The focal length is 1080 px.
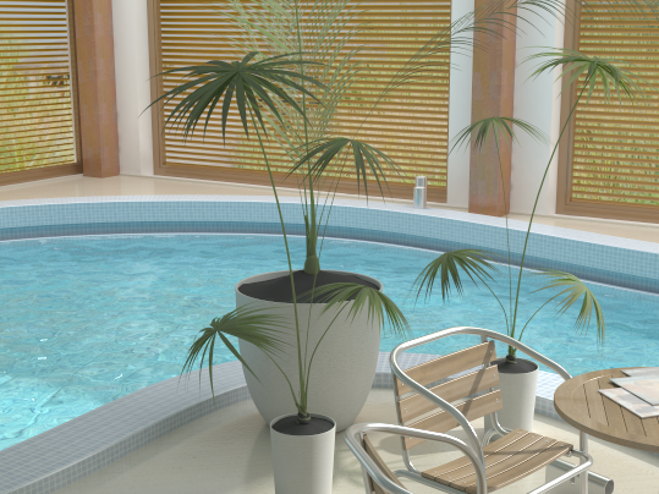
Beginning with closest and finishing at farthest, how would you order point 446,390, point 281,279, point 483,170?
point 446,390 < point 281,279 < point 483,170

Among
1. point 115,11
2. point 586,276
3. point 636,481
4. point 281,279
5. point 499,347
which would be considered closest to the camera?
point 636,481

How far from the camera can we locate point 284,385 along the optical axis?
183 inches

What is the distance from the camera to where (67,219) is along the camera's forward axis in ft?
34.7

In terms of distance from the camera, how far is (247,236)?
34.9 ft

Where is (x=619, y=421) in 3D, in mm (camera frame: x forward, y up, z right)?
(2970, -483, 804)

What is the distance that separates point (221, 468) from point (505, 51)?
6.42 meters

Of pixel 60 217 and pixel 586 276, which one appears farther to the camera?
pixel 60 217

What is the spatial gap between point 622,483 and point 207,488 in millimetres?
1657

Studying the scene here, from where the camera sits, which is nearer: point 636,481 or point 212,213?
point 636,481

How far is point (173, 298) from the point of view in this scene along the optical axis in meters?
8.24

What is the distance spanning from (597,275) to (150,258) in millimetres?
3865

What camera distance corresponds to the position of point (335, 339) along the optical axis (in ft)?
15.0

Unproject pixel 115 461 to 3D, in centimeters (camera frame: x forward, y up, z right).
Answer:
(453, -90, -89)

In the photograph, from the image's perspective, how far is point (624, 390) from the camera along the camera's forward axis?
3.20 m

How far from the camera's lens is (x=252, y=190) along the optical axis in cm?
1187

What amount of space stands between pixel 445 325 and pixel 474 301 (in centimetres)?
73

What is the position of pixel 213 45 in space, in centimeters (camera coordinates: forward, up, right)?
(1255, 230, -133)

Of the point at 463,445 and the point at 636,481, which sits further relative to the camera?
the point at 636,481

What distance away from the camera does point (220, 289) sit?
8.55m

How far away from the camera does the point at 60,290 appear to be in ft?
27.9

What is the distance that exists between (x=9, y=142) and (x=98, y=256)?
27.6ft

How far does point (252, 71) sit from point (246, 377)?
1.75 meters
